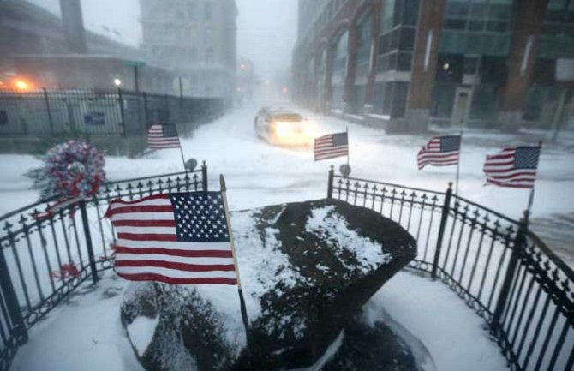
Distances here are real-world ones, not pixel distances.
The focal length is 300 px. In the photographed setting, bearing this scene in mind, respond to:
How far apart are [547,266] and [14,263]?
764 cm

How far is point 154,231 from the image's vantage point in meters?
2.55

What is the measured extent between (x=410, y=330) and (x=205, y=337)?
2722mm

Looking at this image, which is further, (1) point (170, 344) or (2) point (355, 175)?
(2) point (355, 175)

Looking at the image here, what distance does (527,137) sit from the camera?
20281 millimetres

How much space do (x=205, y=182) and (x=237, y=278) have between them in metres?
3.63

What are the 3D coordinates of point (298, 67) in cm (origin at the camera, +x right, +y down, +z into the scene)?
(266, -2719, 6881)

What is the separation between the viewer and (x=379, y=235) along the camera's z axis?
4.02m

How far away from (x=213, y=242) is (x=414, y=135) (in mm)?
20261

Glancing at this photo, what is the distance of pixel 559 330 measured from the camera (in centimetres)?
399

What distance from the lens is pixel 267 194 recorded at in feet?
28.7

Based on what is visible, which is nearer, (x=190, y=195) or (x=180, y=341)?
(x=190, y=195)

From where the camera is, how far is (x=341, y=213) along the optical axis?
4.62m

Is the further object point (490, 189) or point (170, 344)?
point (490, 189)

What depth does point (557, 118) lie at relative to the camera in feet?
76.0

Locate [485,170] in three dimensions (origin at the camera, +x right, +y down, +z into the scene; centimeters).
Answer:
(380, -28, 573)

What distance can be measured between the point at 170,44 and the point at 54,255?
56.7 meters

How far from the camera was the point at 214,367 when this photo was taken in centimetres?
271

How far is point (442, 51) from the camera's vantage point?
21.6 meters

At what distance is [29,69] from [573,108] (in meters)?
43.5

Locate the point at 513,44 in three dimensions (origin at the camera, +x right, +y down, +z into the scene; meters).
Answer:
(16.29, -10.16, 21.52)

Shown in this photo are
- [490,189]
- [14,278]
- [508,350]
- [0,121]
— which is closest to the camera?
[508,350]

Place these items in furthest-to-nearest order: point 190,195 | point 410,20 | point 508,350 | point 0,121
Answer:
point 410,20 > point 0,121 > point 508,350 > point 190,195
